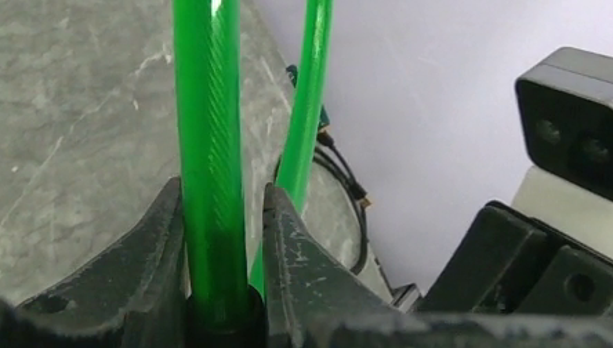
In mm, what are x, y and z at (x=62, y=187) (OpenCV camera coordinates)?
(-163, 9, 389)

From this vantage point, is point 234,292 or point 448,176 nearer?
point 234,292

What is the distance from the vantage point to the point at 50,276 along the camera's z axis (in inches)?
14.18

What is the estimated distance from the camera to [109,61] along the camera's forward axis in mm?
466

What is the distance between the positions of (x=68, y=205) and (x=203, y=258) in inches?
12.30

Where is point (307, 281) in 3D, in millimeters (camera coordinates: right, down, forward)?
(0, 15, 87)

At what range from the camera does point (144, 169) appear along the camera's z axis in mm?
457

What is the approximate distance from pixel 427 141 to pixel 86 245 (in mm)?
424

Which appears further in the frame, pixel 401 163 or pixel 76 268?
pixel 401 163

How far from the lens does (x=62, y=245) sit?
1.229 feet

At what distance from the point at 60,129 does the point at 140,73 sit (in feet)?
0.35

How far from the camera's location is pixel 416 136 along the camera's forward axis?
698mm

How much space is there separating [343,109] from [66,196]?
40.9cm

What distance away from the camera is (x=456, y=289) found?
0.20 m

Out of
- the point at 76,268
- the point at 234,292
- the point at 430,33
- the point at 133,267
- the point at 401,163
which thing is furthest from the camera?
the point at 401,163

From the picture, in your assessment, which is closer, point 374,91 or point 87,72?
point 87,72

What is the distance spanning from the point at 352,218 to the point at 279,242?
591mm

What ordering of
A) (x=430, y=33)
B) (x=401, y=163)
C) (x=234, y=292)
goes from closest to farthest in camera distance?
(x=234, y=292) < (x=430, y=33) < (x=401, y=163)

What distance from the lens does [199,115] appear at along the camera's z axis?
0.340ft

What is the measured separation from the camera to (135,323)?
6.6 cm

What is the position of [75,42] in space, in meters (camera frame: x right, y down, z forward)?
(-0.180, -0.102, 0.444)

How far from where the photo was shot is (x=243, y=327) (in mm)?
114

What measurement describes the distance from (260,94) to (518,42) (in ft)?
0.90
